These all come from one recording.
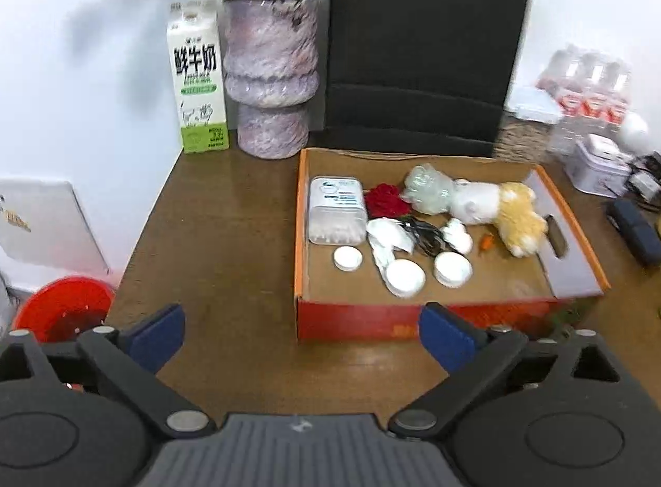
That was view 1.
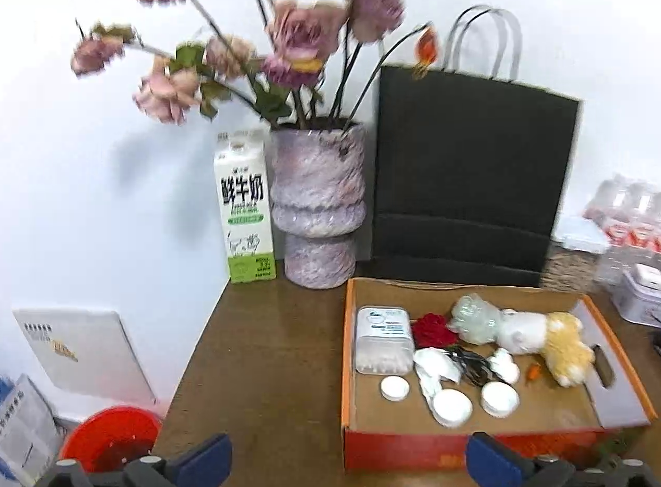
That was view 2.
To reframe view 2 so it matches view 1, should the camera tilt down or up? Down.
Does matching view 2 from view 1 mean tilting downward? No.
